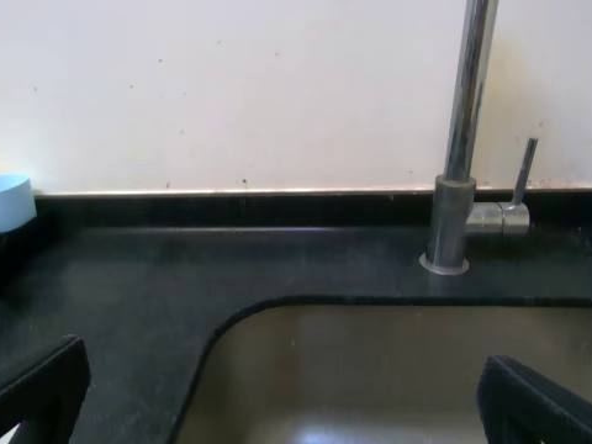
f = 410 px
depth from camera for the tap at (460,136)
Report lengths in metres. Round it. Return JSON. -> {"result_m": 0.38}
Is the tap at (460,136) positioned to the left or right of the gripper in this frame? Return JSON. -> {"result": "right"}
